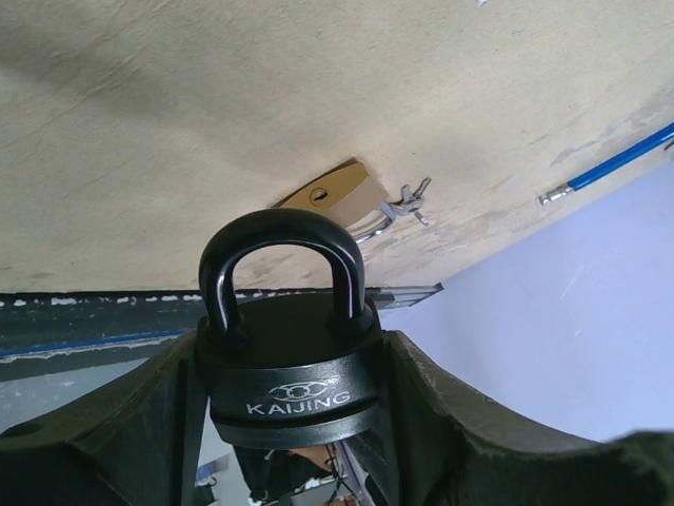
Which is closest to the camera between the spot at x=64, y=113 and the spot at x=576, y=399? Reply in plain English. Looking at the spot at x=64, y=113 and the spot at x=576, y=399, the camera sits closer to the spot at x=64, y=113.
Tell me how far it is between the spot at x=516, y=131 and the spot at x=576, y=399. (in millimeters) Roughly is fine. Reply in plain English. The spot at x=516, y=131 and the spot at x=576, y=399 sit about 589 mm from each other.
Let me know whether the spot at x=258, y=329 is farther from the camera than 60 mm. yep
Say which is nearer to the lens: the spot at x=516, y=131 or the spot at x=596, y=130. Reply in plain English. Comparing how far the spot at x=516, y=131 and the spot at x=596, y=130 are from the camera, the nearer is the spot at x=516, y=131.
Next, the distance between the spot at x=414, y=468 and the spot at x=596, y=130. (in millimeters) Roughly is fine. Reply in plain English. The distance of the spot at x=414, y=468 from the spot at x=596, y=130 is about 356 mm.
